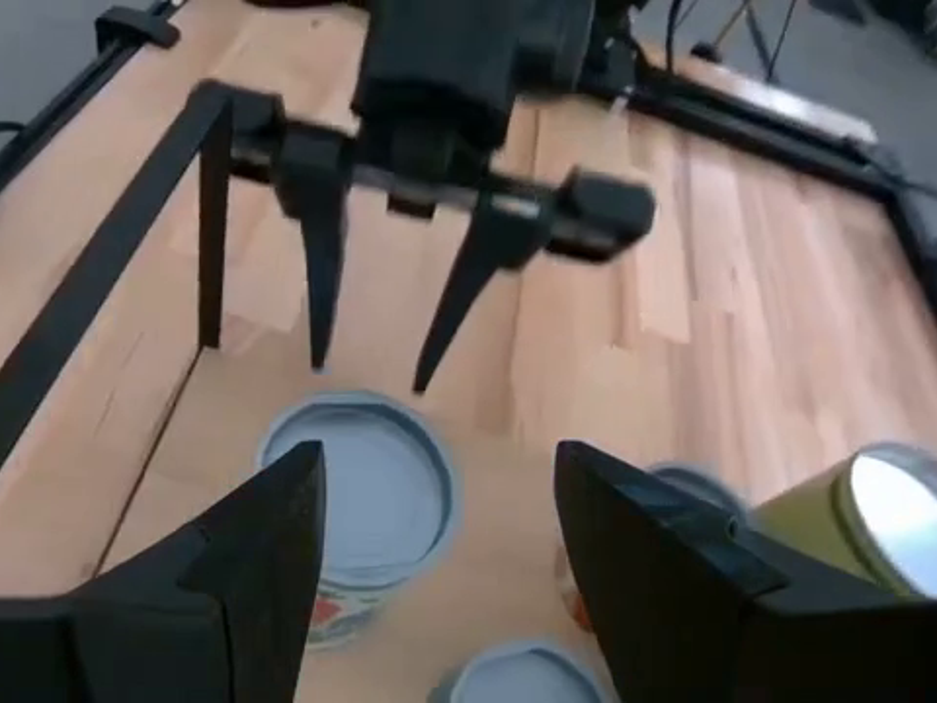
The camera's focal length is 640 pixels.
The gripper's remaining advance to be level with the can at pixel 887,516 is 90 millimeters.
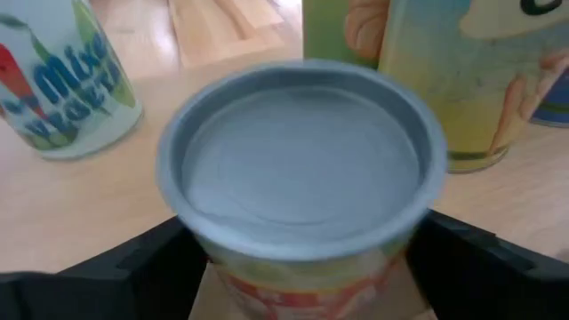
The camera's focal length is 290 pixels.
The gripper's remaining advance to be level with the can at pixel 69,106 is 38 millimeters.
